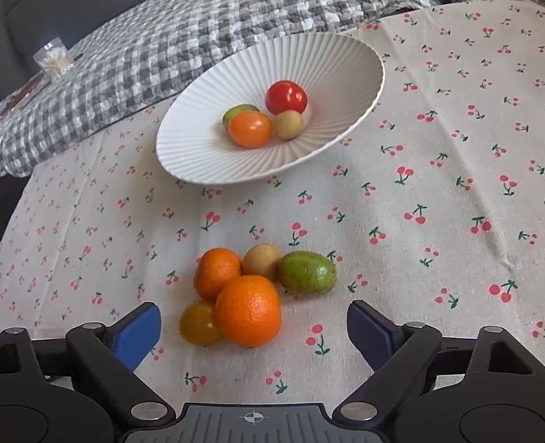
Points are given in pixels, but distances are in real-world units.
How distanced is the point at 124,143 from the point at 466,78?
0.402 meters

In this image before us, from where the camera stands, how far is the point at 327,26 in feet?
1.224

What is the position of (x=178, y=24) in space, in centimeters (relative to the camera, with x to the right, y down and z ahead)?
(-13.7, -29.5, 46.3)

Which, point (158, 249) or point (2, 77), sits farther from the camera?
point (2, 77)

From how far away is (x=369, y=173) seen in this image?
0.830ft

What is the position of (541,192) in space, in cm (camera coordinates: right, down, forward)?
(17.9, -1.9, 18.8)

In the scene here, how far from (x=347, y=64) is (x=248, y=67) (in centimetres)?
11.4

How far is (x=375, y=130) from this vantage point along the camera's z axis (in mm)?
279

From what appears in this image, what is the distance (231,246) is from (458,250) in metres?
0.158

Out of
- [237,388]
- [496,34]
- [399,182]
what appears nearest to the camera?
[237,388]

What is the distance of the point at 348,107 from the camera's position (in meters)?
0.266

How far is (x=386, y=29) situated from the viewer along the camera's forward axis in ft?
1.105

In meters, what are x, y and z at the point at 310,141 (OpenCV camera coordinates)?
(0.029, -0.060, 0.264)

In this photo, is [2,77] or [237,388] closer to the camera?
[237,388]

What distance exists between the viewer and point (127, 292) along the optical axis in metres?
0.275

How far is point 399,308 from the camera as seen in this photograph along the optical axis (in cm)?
18.7

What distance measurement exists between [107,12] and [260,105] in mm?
779

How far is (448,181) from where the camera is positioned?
0.737 feet

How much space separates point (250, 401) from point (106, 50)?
0.602 meters

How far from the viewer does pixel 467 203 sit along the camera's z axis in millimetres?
209

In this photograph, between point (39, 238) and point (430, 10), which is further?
point (39, 238)

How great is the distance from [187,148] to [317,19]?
230 millimetres

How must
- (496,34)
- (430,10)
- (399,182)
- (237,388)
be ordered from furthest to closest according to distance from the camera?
(430,10) > (496,34) > (399,182) > (237,388)
